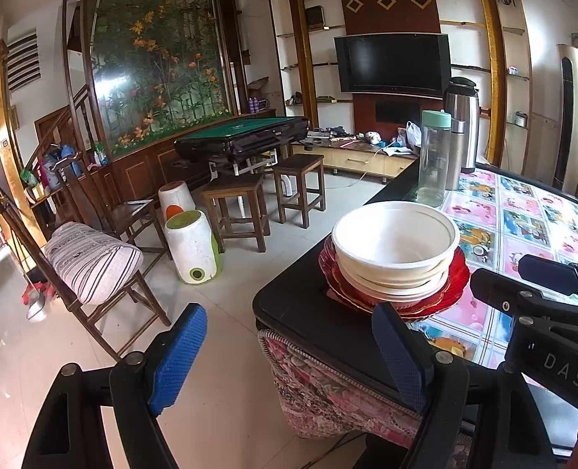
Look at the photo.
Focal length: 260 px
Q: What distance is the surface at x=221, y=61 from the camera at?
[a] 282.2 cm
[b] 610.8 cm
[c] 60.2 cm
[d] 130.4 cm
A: [a]
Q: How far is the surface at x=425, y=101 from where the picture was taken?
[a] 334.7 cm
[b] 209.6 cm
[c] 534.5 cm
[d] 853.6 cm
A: [b]
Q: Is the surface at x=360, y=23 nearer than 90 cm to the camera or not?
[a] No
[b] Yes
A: [a]
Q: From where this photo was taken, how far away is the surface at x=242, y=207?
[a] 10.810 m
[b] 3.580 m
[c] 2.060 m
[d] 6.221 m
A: [c]
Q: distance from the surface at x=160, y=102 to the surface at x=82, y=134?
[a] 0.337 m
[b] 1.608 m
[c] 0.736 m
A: [b]
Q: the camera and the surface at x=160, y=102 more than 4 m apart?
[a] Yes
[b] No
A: [b]
